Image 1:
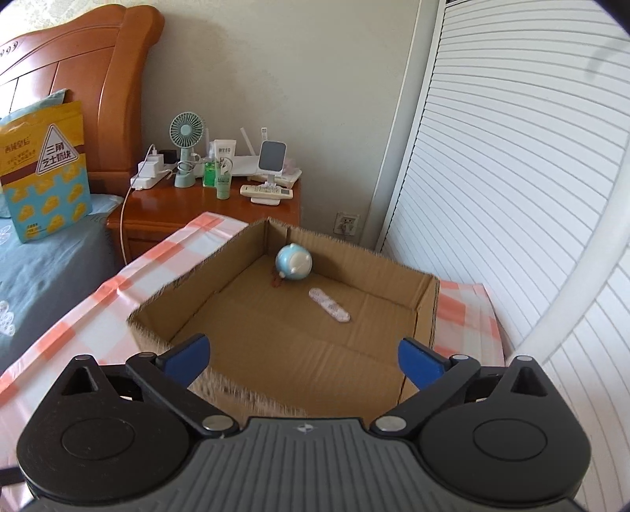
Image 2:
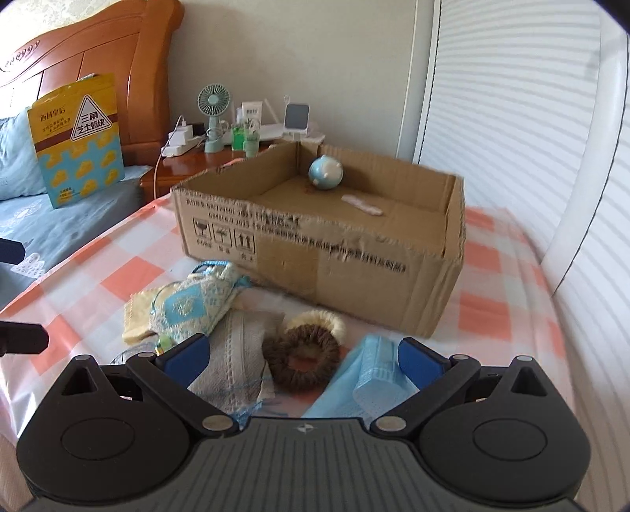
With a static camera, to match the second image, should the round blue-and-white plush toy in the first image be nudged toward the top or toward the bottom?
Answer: toward the top
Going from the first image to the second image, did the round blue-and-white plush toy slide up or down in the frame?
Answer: up
